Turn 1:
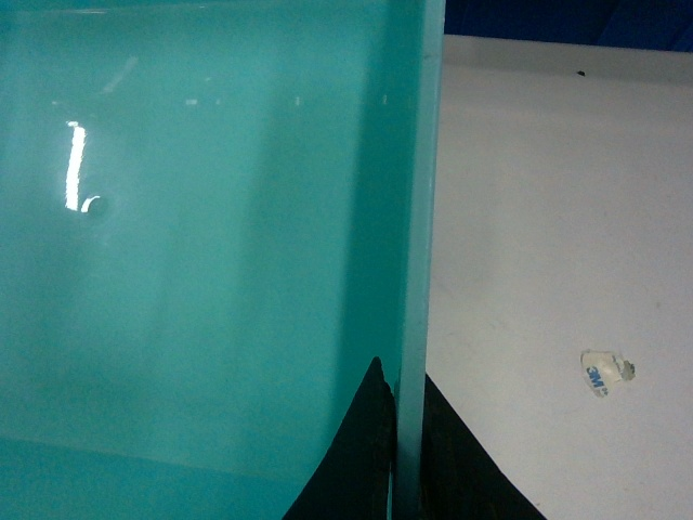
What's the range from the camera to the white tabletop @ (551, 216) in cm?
30.3

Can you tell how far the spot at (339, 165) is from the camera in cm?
18.5

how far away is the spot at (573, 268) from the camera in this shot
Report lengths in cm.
28.8

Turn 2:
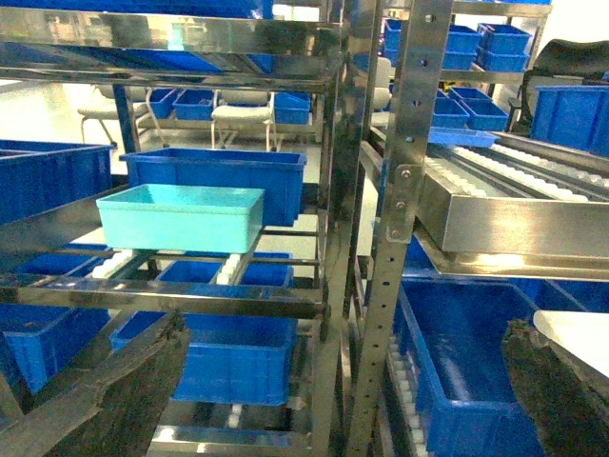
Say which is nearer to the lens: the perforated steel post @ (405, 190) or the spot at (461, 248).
spot at (461, 248)

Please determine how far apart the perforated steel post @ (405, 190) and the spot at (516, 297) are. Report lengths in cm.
73.2

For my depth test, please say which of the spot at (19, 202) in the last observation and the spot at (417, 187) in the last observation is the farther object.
spot at (19, 202) in the last observation

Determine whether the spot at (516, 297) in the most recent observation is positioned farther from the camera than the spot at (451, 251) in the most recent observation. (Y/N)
Y

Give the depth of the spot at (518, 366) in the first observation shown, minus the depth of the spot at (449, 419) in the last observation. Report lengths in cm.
-41.6

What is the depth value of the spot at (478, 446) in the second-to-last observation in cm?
7.2

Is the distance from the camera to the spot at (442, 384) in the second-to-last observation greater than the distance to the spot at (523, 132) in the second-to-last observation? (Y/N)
N

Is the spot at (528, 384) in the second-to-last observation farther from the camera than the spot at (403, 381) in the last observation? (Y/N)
N

